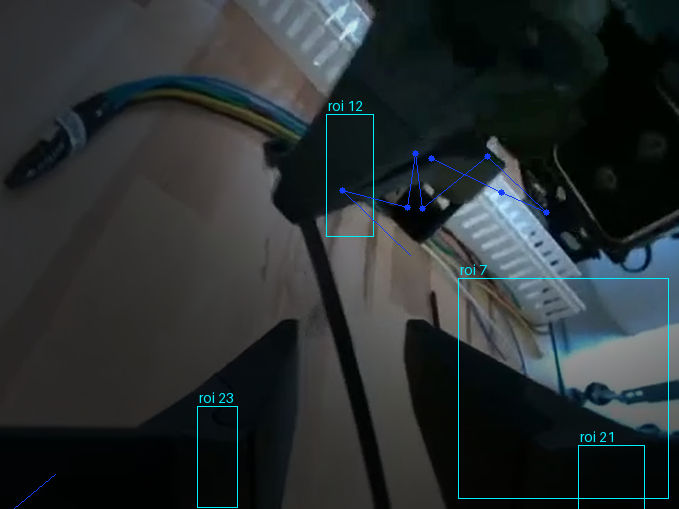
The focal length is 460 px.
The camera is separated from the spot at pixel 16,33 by 19.9 cm.
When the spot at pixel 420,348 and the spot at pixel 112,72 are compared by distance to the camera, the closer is the spot at pixel 420,348.
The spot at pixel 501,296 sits 44.3 cm from the camera.
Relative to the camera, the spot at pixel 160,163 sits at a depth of 23.0 cm.
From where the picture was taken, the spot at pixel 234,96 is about 28.4 cm away.
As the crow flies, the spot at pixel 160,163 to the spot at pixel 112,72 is 5.5 cm.
